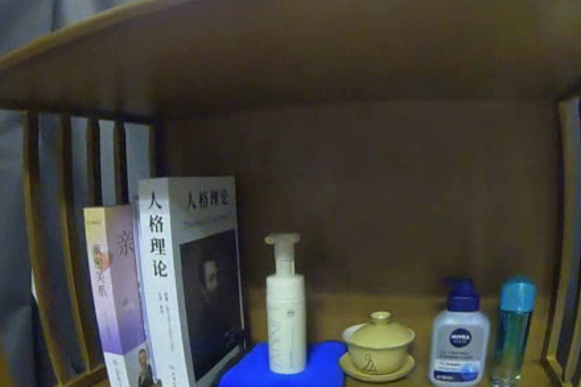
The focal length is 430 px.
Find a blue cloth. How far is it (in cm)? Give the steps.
Position in the image: (250, 386)
Opposite edges: (221, 379), (343, 374)
Apparent size = √((343 − 221)² + (379 − 374)²) = 122 px
Real size ≈ 13.3 cm
Distance = focal length × real size ÷ apparent size = 430 × 13.3 ÷ 122 = 46.9 cm
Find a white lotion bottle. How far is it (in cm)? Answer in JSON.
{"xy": [285, 284], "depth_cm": 47.2}
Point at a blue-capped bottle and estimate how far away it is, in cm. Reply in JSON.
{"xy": [520, 291], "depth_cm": 39.3}
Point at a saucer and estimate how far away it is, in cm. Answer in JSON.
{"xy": [408, 363], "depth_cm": 47.7}
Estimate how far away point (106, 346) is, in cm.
43.1
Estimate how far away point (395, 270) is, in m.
0.530
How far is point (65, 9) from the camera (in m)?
0.951
